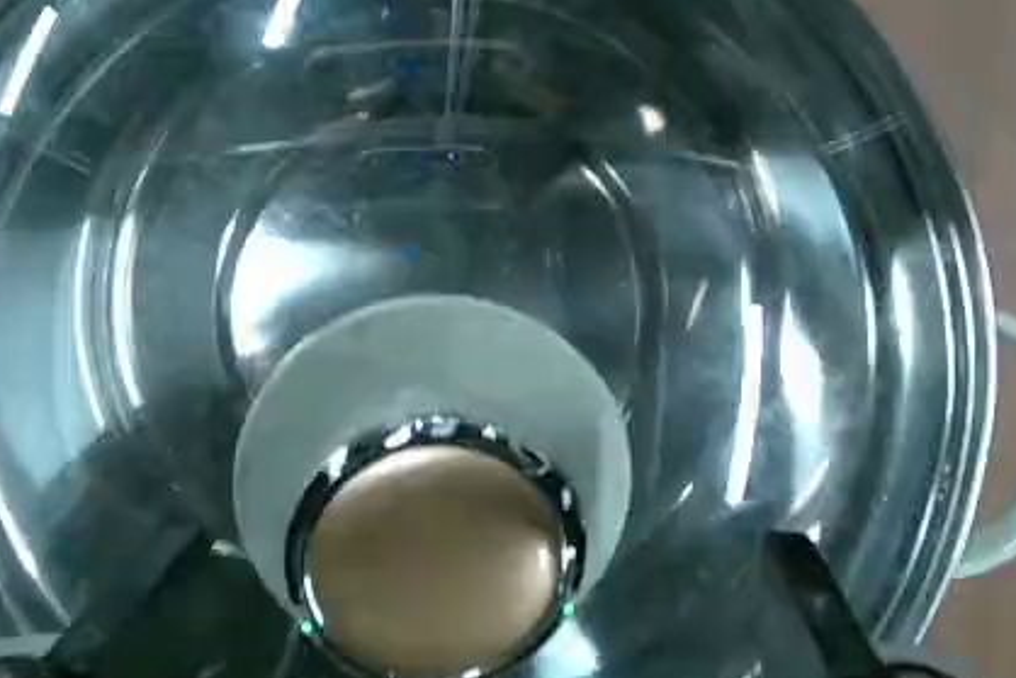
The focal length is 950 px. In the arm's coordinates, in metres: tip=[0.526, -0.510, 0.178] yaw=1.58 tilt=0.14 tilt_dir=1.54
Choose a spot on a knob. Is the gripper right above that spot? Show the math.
Knob: at (436, 552)
Going straight down, the gripper lands at: (491, 547)
Error right in the picture: about -0.009 m
Error up in the picture: about 0.012 m
Picture right, in the arm's axes = (cos(yaw), sin(yaw)) = (cos(1.58), sin(1.58)) = (-0.009, 1.000)
Picture up, in the arm's axes = (-sin(yaw), cos(yaw)) = (-1.000, -0.009)
Move = error right * picture right + error up * picture up = -0.009 * (-0.009, 1.000) + 0.012 * (-1.000, -0.009) = (-0.012, -0.009) m
New position = tip + move = (0.526, -0.510) + (-0.012, -0.009) = (0.514, -0.519) m
Distance to move = sqrt((-0.012)^2 + (-0.009)^2) = 0.015 m
Lined up (within 0.02 m)? 0.015 < 0.02, so yes
